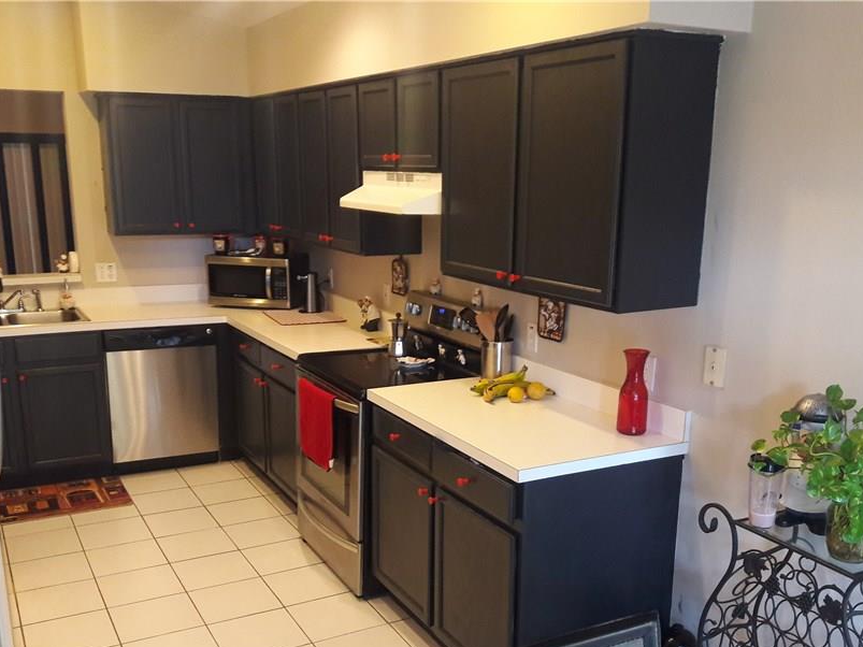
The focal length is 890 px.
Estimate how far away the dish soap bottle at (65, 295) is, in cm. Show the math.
Edges: (63, 276), (67, 309)
Physical size ≈ 19.7 cm
Size in the image = √((67 − 63)² + (309 − 276)²) = 33 px
Depth = focal length × physical size ÷ size in the image = 890 × 19.7 ÷ 33 = 531.3 cm
